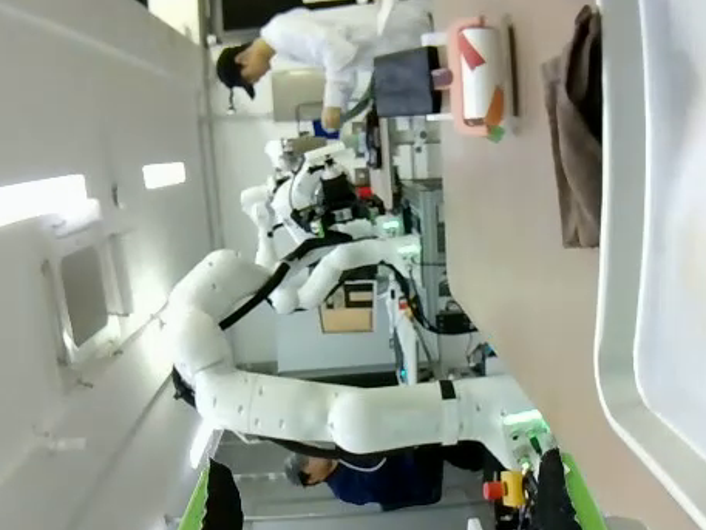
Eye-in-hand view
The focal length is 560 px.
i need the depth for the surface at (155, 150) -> About 171.3 in from the camera.
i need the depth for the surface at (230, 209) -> About 211.6 in from the camera.
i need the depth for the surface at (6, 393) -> About 84.5 in from the camera.
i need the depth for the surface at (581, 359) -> About 18.5 in from the camera.
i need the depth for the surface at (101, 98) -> About 133.3 in from the camera.
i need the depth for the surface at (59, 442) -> About 95.9 in from the camera.
